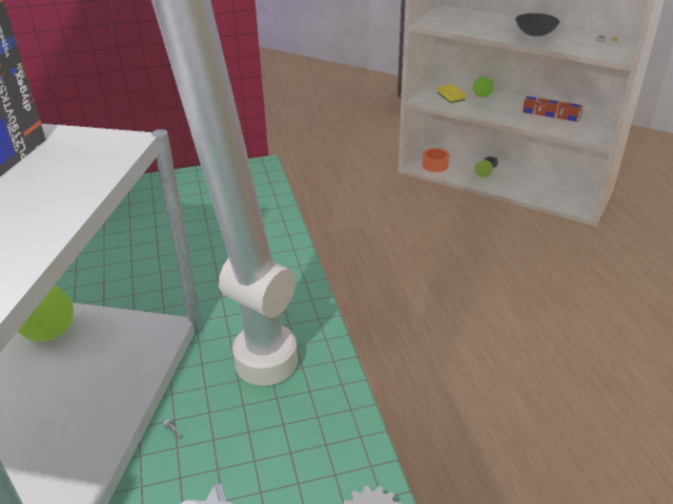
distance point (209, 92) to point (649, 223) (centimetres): 212.6
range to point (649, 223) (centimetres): 231.4
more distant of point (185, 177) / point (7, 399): point (185, 177)
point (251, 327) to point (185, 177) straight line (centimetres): 44.8
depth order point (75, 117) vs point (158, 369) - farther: point (75, 117)
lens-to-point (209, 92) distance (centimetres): 51.9
